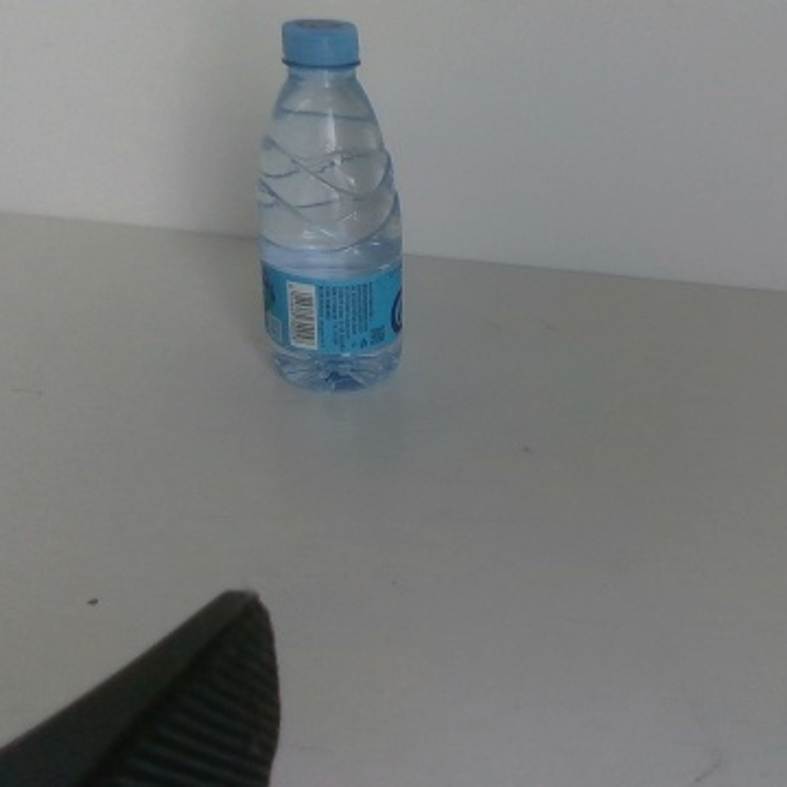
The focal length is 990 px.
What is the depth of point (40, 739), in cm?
8.2
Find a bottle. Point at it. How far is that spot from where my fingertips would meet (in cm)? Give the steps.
Where the fingertips would meet: pixel (575, 665), depth ≈ 11.9 cm
Bottle: pixel (326, 195), depth ≈ 44.8 cm
Forward = object depth - fingertip depth = 44.8 - 11.9 = 32.9 cm
Right of the fingertips ≈ -9.3 cm
Down from the fingertips ≈ -12.4 cm
Straight-line distance = √(forward² + right² + down²) = √(32.9² + (-9.3)² + (-12.4)²) = 36.4 cm
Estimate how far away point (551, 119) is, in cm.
60.2
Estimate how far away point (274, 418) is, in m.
0.470
